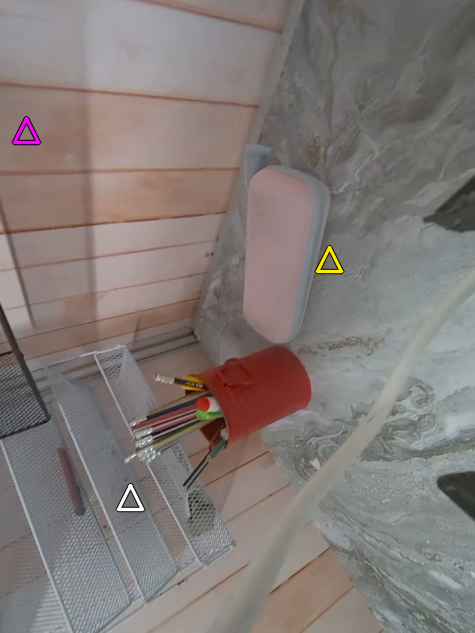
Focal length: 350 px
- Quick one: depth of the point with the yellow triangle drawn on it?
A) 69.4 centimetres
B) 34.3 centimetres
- B
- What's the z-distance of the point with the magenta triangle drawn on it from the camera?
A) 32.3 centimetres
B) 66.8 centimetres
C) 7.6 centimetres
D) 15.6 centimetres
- A
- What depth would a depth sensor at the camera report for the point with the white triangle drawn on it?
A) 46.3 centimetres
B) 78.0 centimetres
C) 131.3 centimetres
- A
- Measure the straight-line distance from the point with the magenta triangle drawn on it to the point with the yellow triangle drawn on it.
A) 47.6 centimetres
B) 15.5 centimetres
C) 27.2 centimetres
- C
